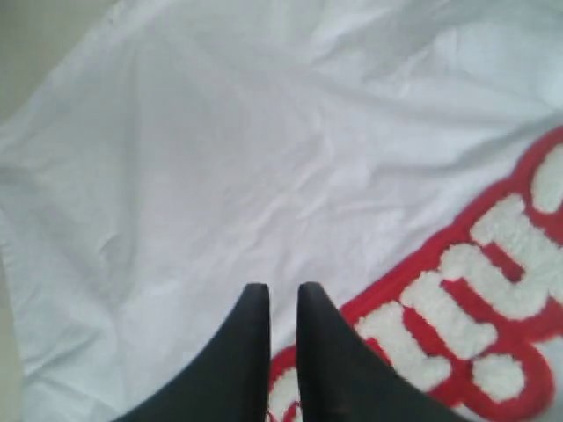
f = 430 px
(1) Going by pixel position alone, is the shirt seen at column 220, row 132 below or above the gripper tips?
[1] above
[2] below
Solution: 1
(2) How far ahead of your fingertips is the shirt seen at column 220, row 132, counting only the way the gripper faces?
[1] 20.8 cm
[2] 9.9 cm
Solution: 1
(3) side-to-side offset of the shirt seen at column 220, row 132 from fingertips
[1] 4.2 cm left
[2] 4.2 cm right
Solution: 1
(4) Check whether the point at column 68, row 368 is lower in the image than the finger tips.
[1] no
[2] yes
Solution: 2
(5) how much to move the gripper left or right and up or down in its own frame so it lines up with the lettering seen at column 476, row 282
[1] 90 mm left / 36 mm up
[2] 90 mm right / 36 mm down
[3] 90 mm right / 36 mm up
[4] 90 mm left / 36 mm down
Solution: 2
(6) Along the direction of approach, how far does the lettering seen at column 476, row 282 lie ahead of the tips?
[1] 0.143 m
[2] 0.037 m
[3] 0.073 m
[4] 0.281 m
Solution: 3
